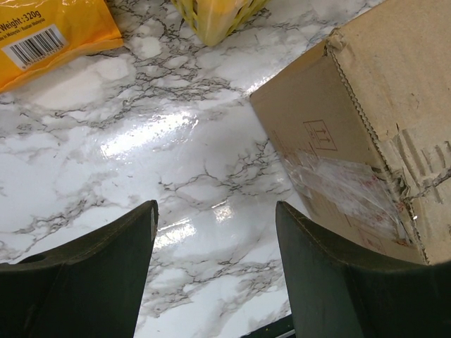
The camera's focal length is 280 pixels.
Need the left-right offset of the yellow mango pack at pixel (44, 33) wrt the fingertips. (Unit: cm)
Left: 14.6 cm.

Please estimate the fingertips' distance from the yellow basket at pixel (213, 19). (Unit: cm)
Around 13.7 cm.

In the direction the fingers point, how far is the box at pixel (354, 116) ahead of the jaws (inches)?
Around 1.1 in.

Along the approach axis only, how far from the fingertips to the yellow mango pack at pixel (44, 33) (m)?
Around 0.153 m.

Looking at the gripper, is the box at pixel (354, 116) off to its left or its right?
Right.

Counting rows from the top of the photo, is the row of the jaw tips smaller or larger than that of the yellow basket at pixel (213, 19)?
Larger.

